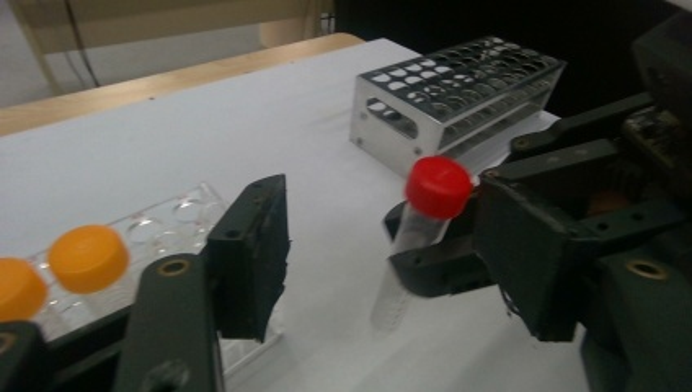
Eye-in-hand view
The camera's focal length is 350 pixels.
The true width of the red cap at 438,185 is 0.8 inches.
